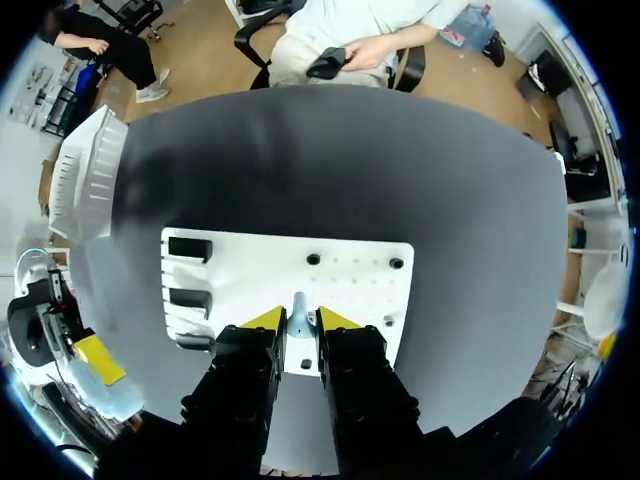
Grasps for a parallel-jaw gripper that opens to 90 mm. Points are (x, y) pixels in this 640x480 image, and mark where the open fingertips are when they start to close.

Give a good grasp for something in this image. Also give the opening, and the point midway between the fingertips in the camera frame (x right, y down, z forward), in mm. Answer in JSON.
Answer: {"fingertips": [[194, 265], [196, 228]], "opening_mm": 43, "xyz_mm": [-128, 16, 215]}

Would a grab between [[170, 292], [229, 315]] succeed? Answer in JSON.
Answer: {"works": true}

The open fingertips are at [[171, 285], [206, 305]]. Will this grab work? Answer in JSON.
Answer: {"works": false, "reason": "finger_hits_object"}

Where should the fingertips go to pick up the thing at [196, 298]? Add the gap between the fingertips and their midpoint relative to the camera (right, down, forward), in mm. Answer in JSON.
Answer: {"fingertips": [[197, 280], [197, 313]], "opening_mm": 42, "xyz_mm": [-130, 75, 215]}

